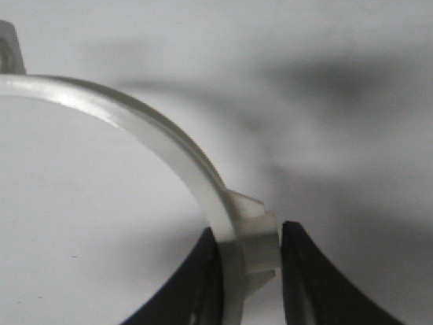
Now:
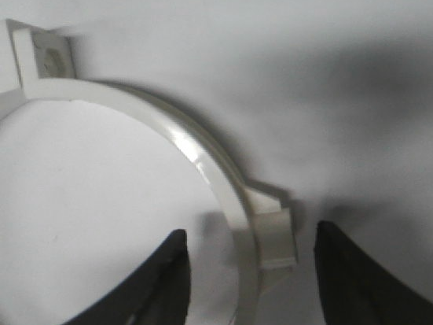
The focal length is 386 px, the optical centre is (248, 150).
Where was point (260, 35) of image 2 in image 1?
[67, 62]
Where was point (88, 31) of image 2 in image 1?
out of view
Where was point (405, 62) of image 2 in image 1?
[176, 87]
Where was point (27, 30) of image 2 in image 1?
out of view
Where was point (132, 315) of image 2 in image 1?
on the gripper
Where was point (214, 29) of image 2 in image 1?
[31, 55]
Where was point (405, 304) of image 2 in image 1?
on the gripper
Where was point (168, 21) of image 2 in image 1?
out of view
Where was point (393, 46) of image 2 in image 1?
[167, 75]
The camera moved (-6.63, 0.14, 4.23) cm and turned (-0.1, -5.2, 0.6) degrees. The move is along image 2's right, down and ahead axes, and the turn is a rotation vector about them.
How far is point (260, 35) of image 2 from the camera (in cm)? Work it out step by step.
In image 1: (67, 62)
Lens distortion: small
With the camera's turn undone = (67, 62) rotated by (0.1, 5.2, -0.6) degrees = (107, 66)
Shift in x = 107 − 260 = -153 px
Pixels from centre = 107 − 248 = -141 px
Depth = (focal length × move right − pixels from centre × move ahead) ÷ shift = (386 × (-6.63) − (-141) × 4.23) ÷ (-153) = (-2559.18 − (-596.43)) ÷ (-153) = -1962.75 ÷ (-153) = 12.8 cm
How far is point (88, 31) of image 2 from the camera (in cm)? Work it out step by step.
In image 1: out of view, so can't triangulate
Estimated depth ≈ 13.7 cm
